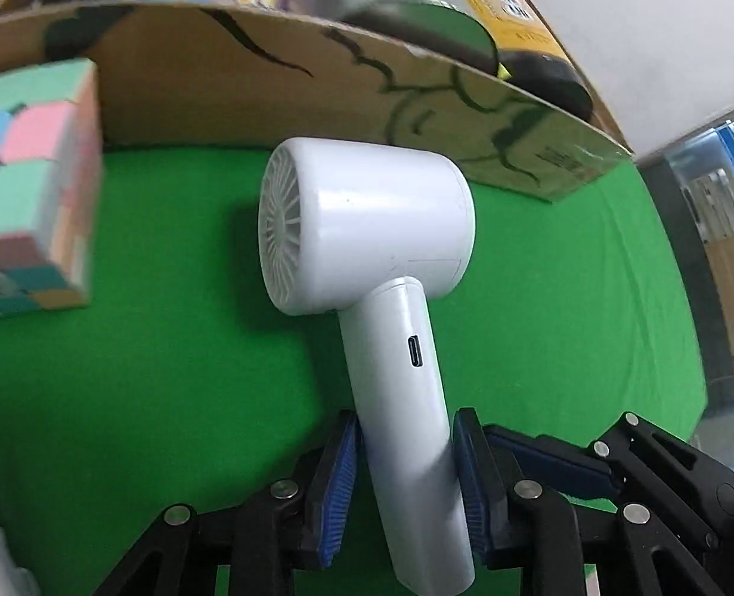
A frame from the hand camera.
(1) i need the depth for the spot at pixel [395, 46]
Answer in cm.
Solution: Approx. 11.1 centimeters
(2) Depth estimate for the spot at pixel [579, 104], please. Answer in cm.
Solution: Approx. 16.3 centimeters
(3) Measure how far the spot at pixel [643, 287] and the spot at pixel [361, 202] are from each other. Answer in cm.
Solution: Approx. 36.2 centimeters
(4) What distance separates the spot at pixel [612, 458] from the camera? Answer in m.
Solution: Approx. 0.097 meters
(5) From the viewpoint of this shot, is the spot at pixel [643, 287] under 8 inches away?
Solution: No
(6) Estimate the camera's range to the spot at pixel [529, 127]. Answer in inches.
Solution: Approx. 6.4 inches
